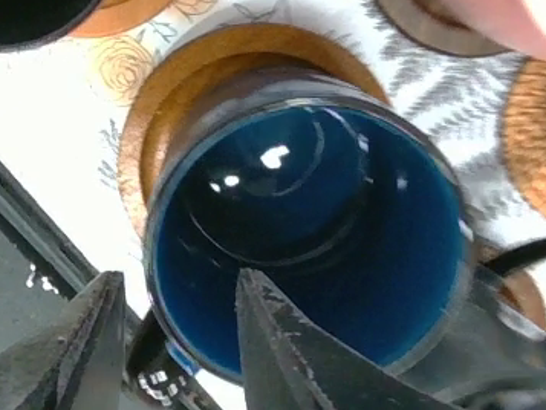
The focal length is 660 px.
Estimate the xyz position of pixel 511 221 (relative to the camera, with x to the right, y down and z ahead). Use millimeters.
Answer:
(98, 7, 290)

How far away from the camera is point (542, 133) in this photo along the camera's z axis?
27.3 centimetres

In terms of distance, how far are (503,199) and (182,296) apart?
0.497 ft

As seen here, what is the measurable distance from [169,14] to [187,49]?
17 mm

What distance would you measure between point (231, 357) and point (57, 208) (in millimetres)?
111

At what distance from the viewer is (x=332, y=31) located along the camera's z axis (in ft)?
0.83

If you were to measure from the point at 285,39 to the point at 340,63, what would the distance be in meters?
0.02

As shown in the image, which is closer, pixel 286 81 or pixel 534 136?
pixel 286 81

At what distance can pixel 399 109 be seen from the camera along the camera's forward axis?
0.27 meters

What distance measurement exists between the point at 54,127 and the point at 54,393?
0.19 metres

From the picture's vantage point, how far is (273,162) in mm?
257

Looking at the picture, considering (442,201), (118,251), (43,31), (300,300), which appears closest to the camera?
(43,31)

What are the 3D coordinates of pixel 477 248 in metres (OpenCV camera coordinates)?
(0.084, 0.018, 0.289)

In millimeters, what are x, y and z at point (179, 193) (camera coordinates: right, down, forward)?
(-36, -4, 250)

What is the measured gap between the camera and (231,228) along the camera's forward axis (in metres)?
0.26

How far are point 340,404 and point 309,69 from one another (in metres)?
0.17

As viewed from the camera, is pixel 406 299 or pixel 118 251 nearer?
pixel 406 299

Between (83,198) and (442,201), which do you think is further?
(83,198)

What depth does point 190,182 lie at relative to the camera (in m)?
0.25

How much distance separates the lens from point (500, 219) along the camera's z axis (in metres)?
0.29

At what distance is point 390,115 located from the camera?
0.17m

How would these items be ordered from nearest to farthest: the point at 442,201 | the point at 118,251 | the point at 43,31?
1. the point at 43,31
2. the point at 442,201
3. the point at 118,251

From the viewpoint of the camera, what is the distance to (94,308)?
111mm
